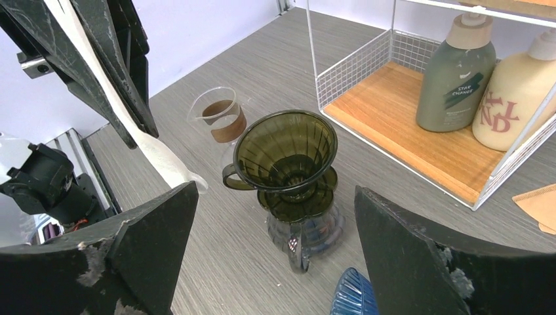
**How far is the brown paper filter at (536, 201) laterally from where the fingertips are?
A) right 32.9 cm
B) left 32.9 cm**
A)

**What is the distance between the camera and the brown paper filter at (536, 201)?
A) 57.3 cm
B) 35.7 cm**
B)

